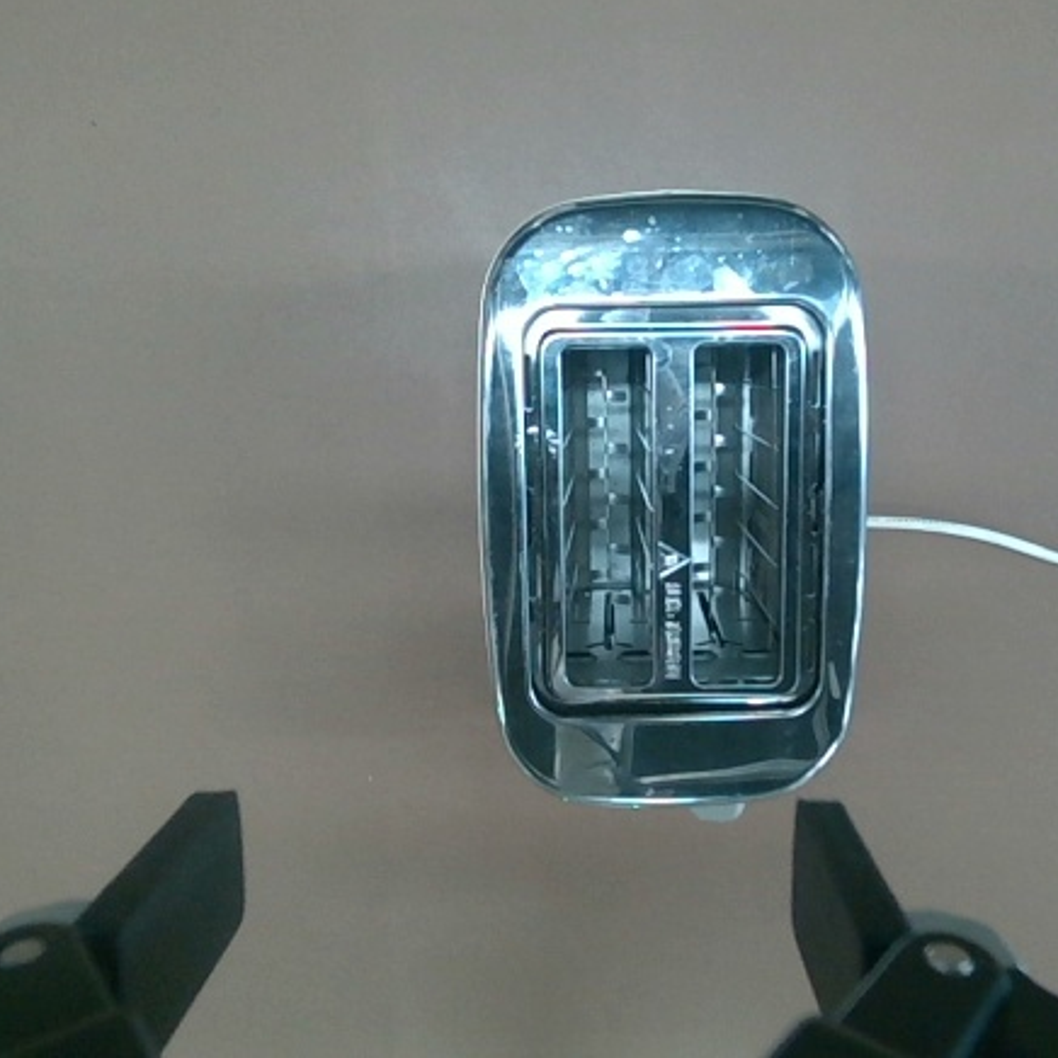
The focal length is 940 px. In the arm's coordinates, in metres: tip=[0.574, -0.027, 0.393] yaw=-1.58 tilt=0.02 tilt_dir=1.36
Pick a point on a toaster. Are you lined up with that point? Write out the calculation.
Toaster: pixel (675, 503)
Going straight down, the gripper lands at: (570, 563)
Error right in the image ≈ 0.043 m
Error up in the image ≈ 0.025 m
Image right, in the arm's axes = (cos(yaw), sin(yaw)) = (cos(-1.58), sin(-1.58)) = (-0.009, -1.000)
Image up, in the arm's axes = (-sin(yaw), cos(yaw)) = (1.000, -0.009)
Move = error right × image right + error up × image up = 0.043 × (-0.009, -1.000) + 0.025 × (1.000, -0.009) = (0.025, -0.043) m
Goal = tip + move = (0.574, -0.027) + (0.025, -0.043) = (0.599, -0.070) m
Length of the move = √(0.025² + (-0.043)²) = 0.050 m
Lined up (within 0.02 m)? 0.050 ≥ 0.02, so no
